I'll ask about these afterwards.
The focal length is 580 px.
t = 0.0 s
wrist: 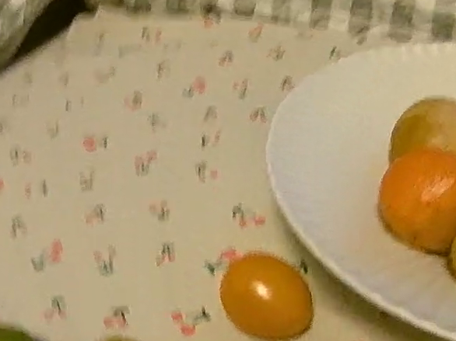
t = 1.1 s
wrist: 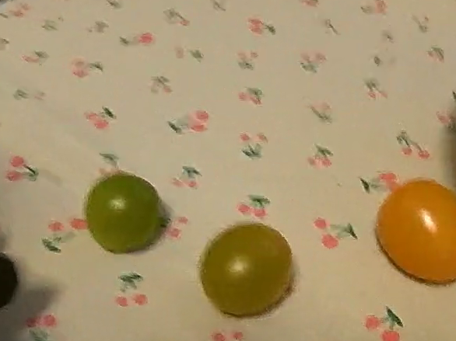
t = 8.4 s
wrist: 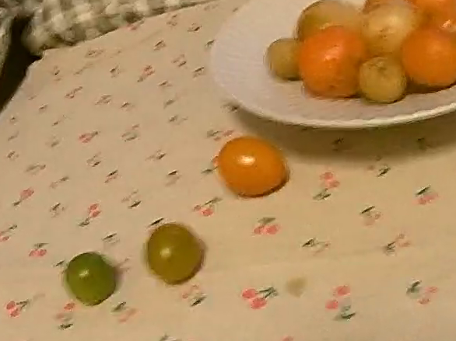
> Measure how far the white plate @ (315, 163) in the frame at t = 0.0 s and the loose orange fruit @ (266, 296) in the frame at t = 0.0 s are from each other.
6.9 cm.
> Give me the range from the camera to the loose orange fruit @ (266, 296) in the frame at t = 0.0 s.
21.5 cm.
